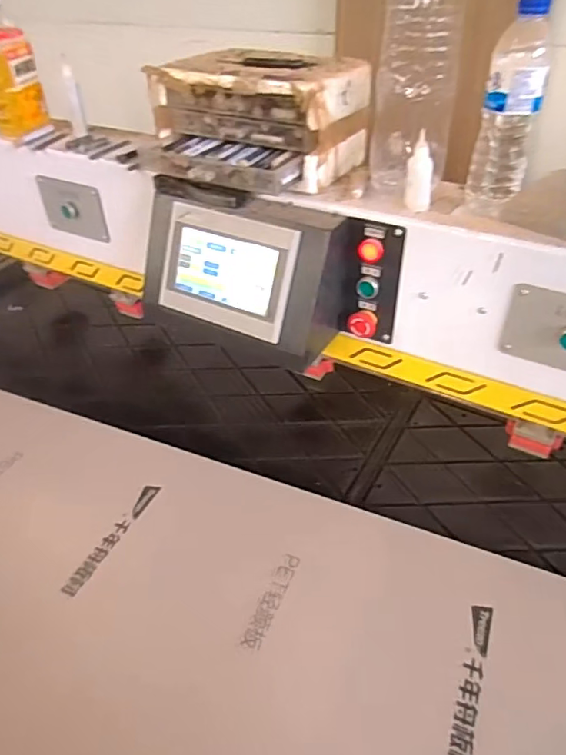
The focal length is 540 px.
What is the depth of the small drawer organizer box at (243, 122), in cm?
74.8
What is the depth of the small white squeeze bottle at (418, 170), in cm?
66.0
